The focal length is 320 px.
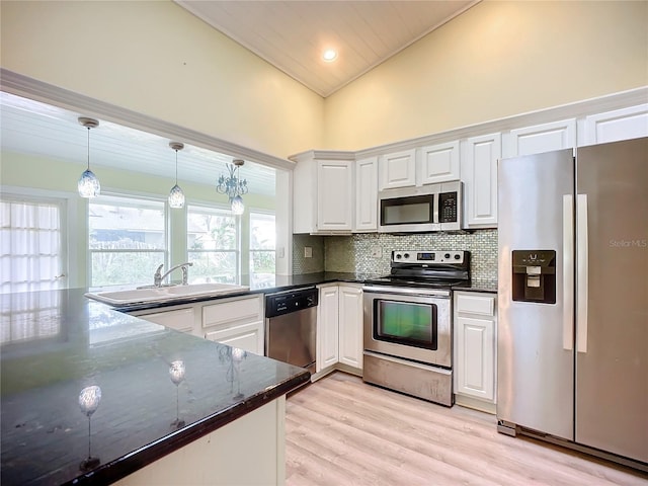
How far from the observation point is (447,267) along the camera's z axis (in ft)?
9.52

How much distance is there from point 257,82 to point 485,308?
289cm

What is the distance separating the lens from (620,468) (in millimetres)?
1752

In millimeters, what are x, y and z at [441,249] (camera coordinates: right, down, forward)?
(1114, 62, 2984)

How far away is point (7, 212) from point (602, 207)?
206 inches

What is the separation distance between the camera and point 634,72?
227 cm

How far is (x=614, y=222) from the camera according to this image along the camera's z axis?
1728 mm

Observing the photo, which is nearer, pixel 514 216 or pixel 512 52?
pixel 514 216

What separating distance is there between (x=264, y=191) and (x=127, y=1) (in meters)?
3.80

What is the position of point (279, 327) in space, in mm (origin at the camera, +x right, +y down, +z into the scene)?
(-366, 703, 2629)

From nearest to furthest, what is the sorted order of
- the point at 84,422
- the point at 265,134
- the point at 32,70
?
the point at 84,422 < the point at 32,70 < the point at 265,134

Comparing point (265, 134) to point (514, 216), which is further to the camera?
point (265, 134)

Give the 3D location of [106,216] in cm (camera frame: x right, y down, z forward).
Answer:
(-287, -35, 417)

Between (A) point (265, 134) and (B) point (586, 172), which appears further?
(A) point (265, 134)

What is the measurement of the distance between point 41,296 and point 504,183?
120 inches

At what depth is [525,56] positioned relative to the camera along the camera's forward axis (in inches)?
106

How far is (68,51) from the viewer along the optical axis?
1.92 meters

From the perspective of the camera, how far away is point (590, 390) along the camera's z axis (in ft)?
5.87

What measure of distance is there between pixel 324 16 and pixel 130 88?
1.75 m

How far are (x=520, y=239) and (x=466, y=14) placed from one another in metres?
2.35

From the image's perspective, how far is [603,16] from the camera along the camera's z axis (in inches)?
93.2

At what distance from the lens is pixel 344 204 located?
129 inches

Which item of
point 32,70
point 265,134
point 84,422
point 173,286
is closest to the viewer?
point 84,422
